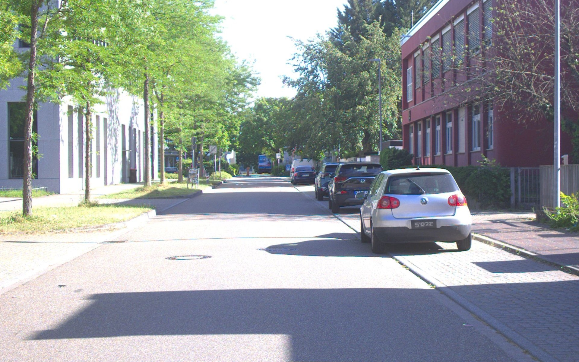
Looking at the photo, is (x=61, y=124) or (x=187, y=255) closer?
(x=187, y=255)

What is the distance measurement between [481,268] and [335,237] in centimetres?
693

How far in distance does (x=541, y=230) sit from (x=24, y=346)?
15224mm

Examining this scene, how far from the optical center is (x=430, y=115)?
52384 mm

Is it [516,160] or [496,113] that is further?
[496,113]

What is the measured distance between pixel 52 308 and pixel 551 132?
2632cm

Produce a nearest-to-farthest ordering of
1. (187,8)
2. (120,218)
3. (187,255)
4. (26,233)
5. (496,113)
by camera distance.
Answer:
(187,255), (26,233), (120,218), (496,113), (187,8)

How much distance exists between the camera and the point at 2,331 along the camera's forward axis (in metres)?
9.79

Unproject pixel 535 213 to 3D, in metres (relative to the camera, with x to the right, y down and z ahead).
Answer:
(6.89, 0.99, 28.70)

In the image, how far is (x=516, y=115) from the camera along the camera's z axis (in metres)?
34.9

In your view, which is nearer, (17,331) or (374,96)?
(17,331)

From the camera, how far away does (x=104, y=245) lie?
2057 cm

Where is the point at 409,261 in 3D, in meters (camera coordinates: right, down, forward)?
(1.96, 1.35, 16.62)

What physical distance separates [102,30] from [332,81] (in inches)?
1958

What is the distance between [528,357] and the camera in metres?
8.52

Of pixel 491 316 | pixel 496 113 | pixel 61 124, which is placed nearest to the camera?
pixel 491 316

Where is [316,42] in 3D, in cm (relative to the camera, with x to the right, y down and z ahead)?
(210, -981, 7540)

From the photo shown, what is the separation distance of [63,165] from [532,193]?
25.6 meters

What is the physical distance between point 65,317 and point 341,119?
63892 mm

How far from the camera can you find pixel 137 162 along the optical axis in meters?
76.7

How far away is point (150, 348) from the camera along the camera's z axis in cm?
874

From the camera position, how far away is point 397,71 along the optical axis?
235 feet

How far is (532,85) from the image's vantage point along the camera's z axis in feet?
114
